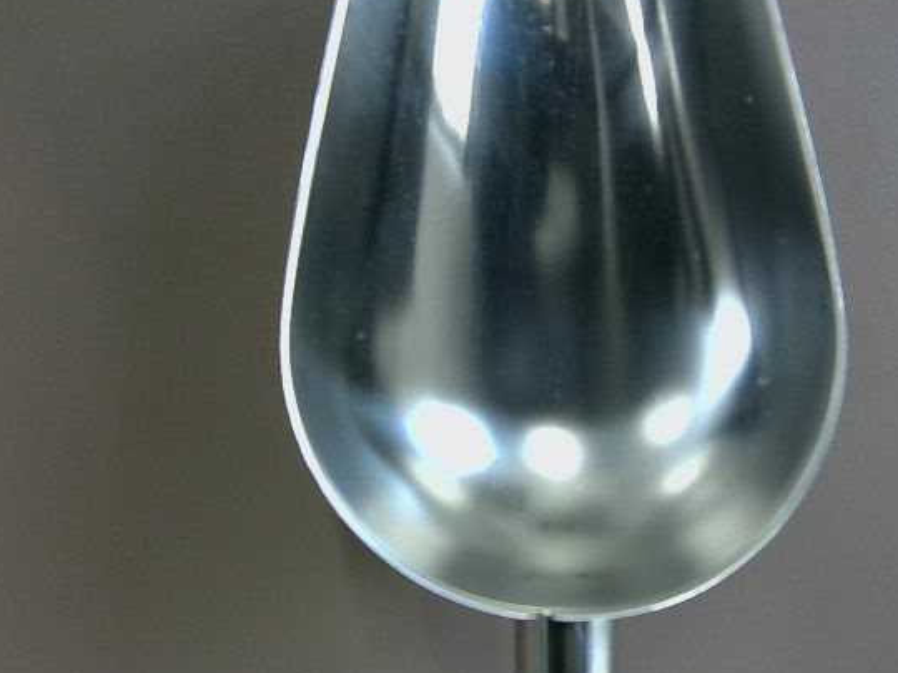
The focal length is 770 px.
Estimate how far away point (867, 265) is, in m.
0.184
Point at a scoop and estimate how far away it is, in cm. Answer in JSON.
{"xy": [564, 339], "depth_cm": 16.1}
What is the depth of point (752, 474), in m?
0.157
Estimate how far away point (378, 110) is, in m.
0.155
